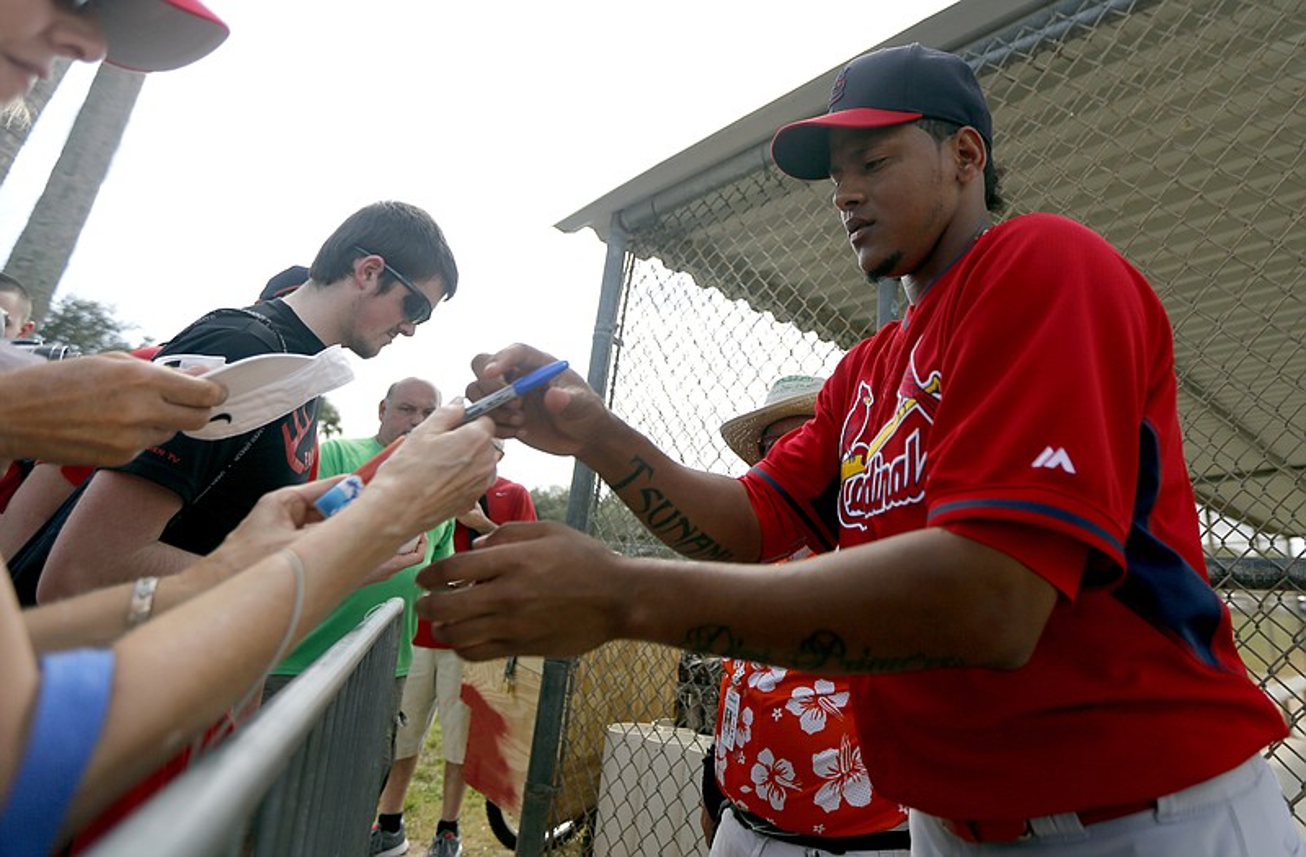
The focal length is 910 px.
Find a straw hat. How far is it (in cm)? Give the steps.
Location: (769, 413)
Edge pixels: (730, 448), (817, 377)
Span in pixels = √((817 - 730)² + (448 - 377)²) = 112 px
Physical span ≈ 21.5 cm
Distance from the camera = focal length × physical span / span in pixels = 910 × 21.5 / 112 = 174.7 cm
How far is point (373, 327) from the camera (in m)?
1.472
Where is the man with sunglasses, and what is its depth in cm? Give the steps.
Location: (266, 456)
Edge pixels: (85, 833), (413, 206)
Span in pixels = √((413 - 85)² + (833 - 206)²) = 708 px
Physical span ≈ 92.4 cm
Distance from the camera = focal length × physical span / span in pixels = 910 × 92.4 / 708 = 118.8 cm
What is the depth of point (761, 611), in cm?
73.8
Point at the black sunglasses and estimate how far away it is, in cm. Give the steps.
Location: (413, 296)
Edge pixels: (361, 247), (428, 320)
Span in pixels = √((428 - 361)² + (320 - 247)²) = 99 px
Physical span ≈ 16.7 cm
Distance from the camera = focal length × physical span / span in pixels = 910 × 16.7 / 99 = 153.5 cm
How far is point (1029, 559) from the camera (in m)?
0.690
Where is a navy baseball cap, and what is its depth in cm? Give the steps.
Location: (885, 103)
Edge pixels: (771, 144), (973, 72)
Span in pixels = √((973 - 771)² + (144 - 72)²) = 214 px
Physical span ≈ 23.5 cm
Distance from the camera = focal length × physical span / span in pixels = 910 × 23.5 / 214 = 99.9 cm
